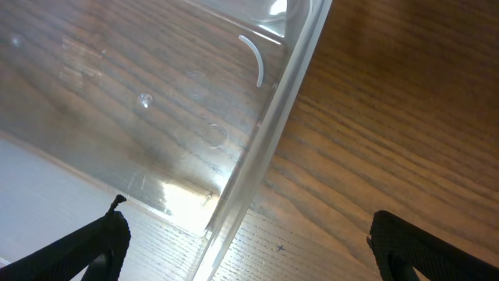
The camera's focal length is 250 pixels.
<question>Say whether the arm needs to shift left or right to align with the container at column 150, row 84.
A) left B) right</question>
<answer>A</answer>
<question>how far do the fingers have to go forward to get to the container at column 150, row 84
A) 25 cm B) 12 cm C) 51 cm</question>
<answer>B</answer>
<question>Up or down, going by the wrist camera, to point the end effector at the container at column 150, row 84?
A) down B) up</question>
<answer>B</answer>
